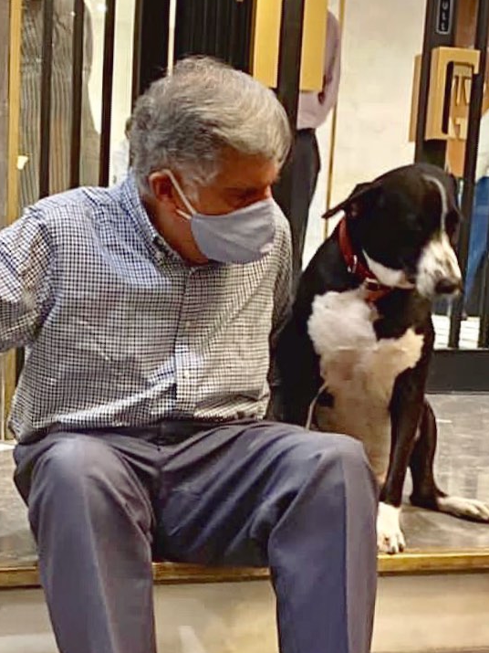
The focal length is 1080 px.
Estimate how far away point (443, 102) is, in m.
2.87
